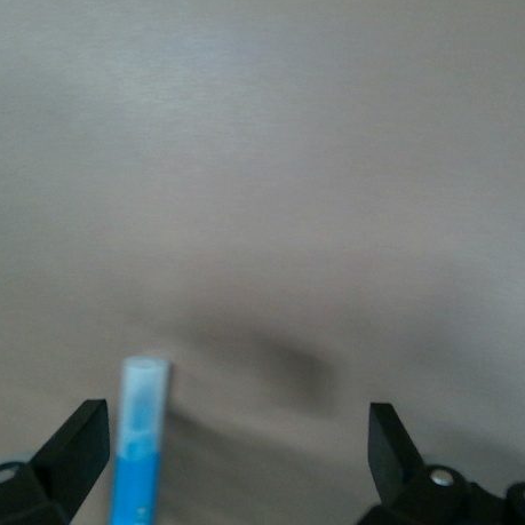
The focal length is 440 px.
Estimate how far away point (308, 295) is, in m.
0.164
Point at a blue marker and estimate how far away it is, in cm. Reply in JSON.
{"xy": [144, 373], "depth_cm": 16.4}
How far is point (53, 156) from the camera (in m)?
0.165
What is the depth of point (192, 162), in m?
0.162
